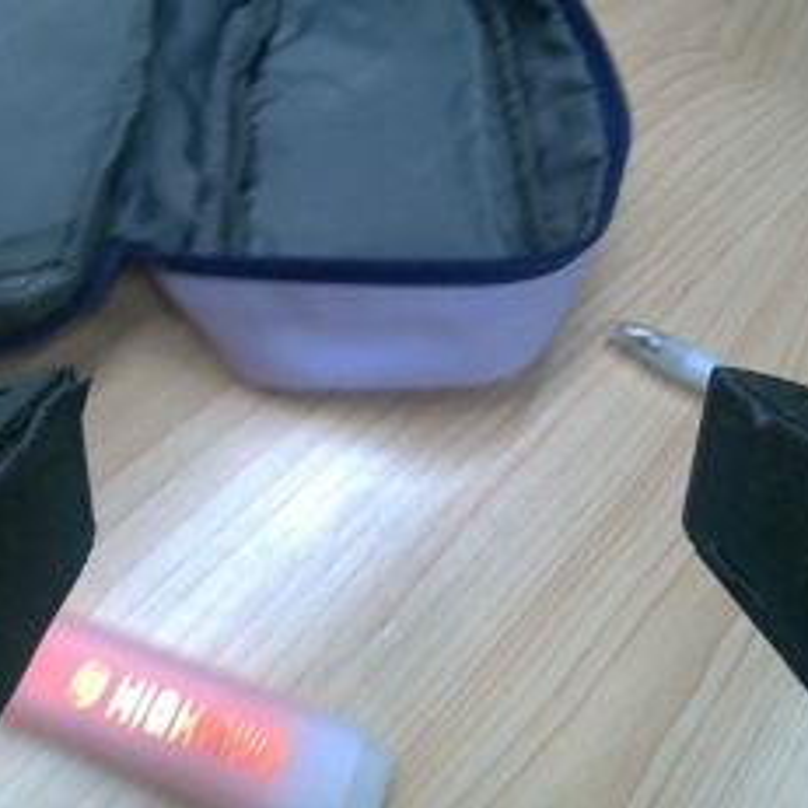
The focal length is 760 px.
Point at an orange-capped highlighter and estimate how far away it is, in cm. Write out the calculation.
Position in the image: (257, 757)
Edge pixels: (182, 793), (226, 679)
Size in the image = √((226 − 182)² + (793 − 679)²) = 122 px
Real size ≈ 2.3 cm
Distance from the camera = focal length × real size / size in the image = 760 × 2.3 / 122 = 14.3 cm
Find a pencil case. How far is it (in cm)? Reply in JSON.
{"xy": [341, 159], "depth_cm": 25.7}
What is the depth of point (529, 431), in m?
0.215
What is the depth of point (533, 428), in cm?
21.6
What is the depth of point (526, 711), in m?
0.173
